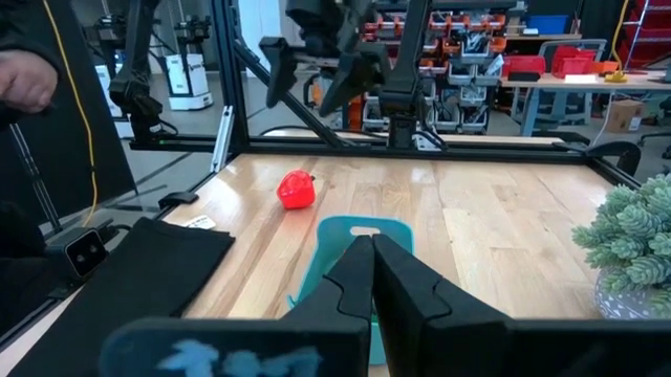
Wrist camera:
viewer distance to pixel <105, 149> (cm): 230.0
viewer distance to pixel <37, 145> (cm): 199.9
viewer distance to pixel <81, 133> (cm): 218.1
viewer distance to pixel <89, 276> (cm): 39.1
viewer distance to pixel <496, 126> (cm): 320.6
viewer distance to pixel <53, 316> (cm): 34.7
